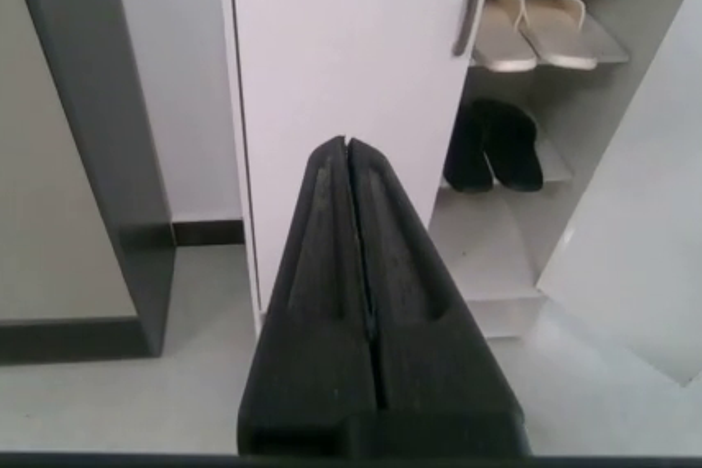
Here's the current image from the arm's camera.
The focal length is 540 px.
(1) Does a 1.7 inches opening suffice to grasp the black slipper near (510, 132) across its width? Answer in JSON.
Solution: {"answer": false}
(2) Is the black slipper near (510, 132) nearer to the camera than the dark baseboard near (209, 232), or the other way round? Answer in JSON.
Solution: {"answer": "black slipper"}
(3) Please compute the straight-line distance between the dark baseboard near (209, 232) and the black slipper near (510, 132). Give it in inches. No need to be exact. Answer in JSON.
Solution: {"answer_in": 25}
